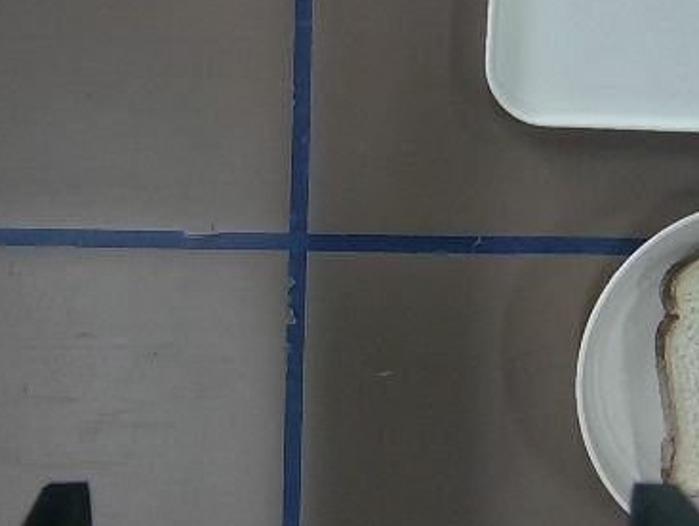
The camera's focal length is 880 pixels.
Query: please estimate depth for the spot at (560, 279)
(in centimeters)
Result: The camera is 50.8cm from the spot at (560, 279).
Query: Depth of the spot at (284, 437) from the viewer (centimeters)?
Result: Estimated at 50.6cm.
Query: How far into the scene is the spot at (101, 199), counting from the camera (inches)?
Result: Approximately 18.9in.
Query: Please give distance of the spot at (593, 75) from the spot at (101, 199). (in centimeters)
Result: About 28.0cm, straight-line.
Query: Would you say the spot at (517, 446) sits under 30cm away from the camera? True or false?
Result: false
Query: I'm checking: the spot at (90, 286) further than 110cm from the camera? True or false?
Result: false
